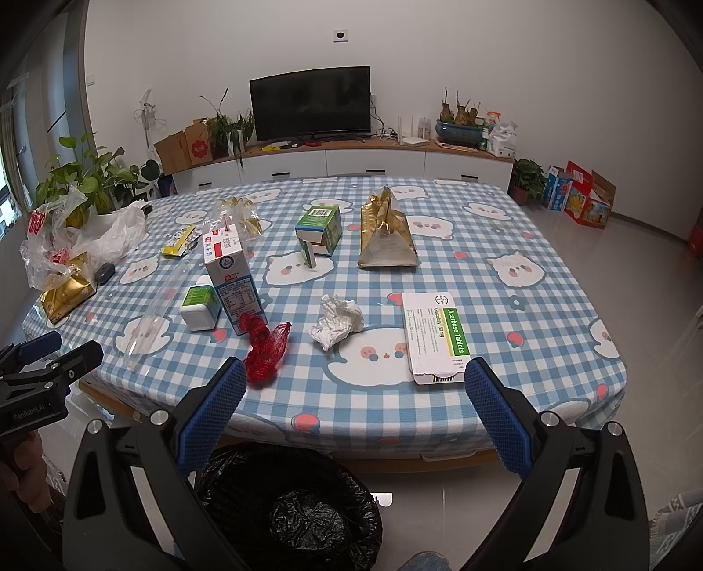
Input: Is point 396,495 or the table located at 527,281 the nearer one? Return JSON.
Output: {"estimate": "table located at 527,281"}
